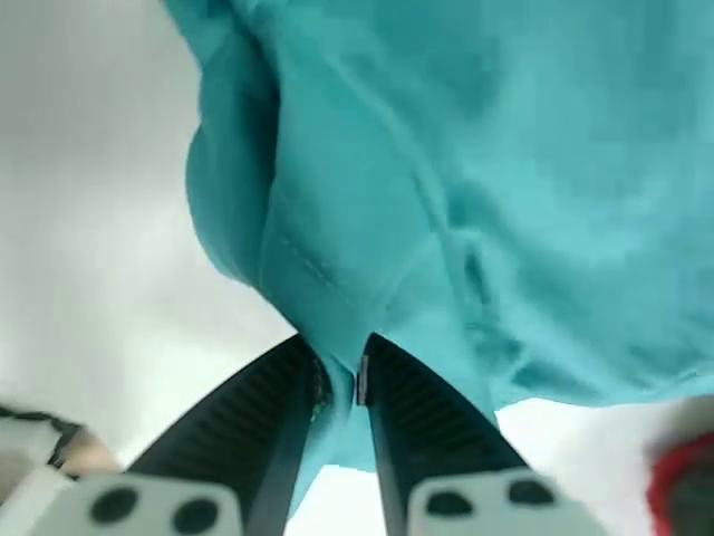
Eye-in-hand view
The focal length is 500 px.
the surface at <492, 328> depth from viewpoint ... 175 millimeters
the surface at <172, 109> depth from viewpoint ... 153 millimeters
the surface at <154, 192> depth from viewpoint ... 166 millimeters
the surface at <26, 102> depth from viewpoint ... 155 millimeters
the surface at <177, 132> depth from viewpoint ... 156 millimeters
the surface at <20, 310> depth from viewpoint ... 191 millimeters
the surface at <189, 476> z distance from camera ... 81 millimeters
